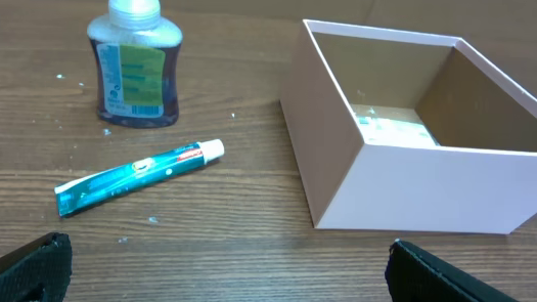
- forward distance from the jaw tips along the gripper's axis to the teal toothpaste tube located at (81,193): 14.5 cm
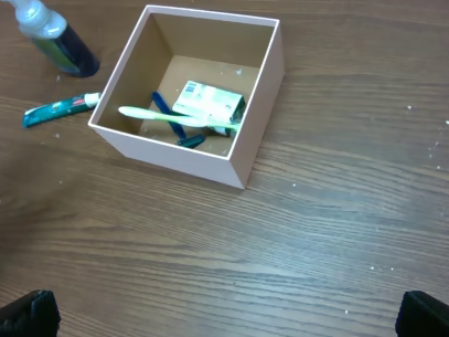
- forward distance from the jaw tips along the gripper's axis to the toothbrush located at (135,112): 39.5 cm
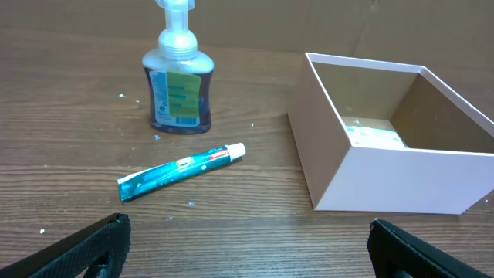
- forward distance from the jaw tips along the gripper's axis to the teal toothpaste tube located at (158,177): 15.3 cm
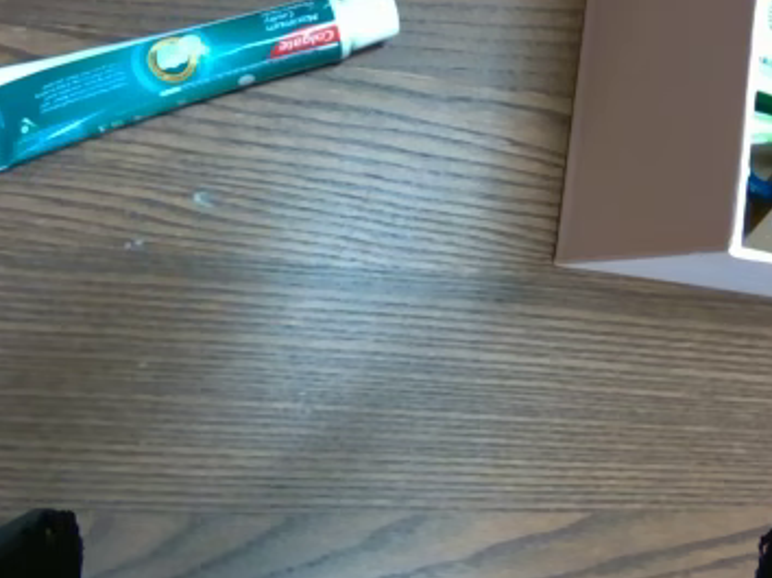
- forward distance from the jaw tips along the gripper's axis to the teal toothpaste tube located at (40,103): 15.8 cm
